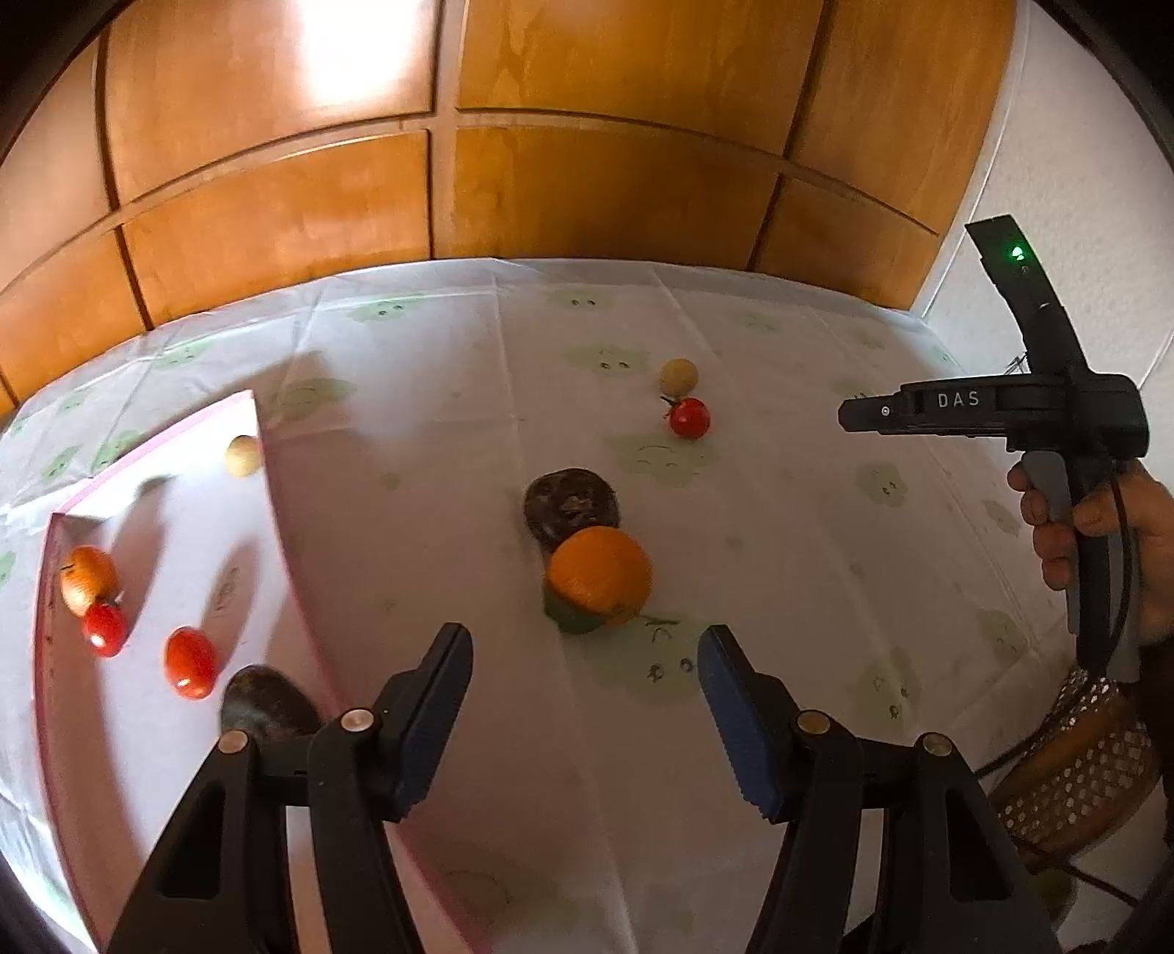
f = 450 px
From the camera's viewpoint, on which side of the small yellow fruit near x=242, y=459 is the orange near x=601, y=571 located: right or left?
right

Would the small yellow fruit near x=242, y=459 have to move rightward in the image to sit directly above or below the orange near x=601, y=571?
yes

